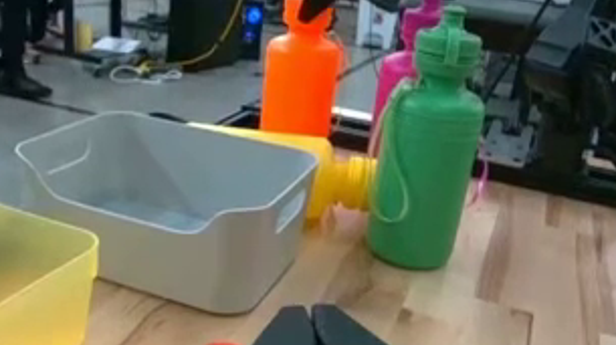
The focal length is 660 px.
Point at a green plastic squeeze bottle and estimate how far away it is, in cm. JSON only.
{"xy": [433, 126], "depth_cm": 46.8}
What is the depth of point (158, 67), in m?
4.785
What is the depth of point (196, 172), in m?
0.547
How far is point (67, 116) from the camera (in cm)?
368.3
